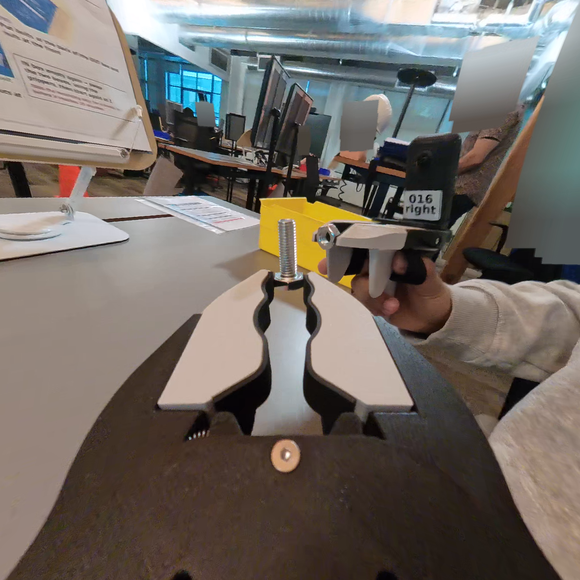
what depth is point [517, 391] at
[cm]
I'd say 30.5 cm.

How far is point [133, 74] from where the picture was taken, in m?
Estimated at 0.381 m.

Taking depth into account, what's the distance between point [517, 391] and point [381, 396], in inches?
14.5 in or so.

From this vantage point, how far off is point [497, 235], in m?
Its depth is about 2.694 m.

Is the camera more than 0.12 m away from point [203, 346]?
No.

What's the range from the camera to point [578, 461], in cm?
Point [578, 461] sits about 15.2 cm away.

